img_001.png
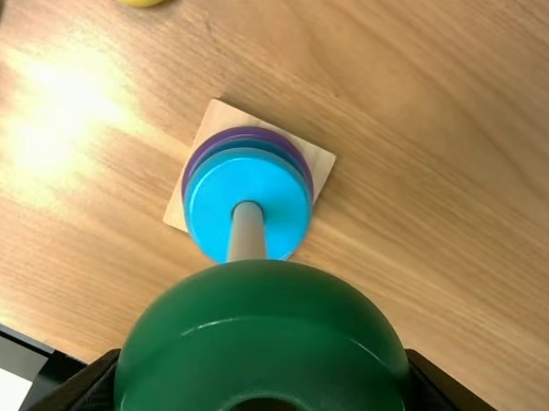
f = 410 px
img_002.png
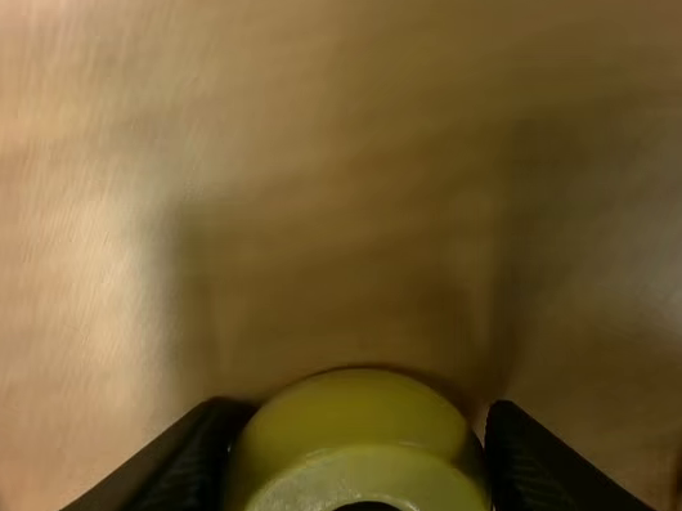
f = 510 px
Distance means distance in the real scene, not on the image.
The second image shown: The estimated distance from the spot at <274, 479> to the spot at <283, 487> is 0.002 meters.
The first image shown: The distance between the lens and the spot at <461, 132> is 0.276 meters.
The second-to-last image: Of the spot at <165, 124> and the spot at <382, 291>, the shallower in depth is the spot at <165, 124>.
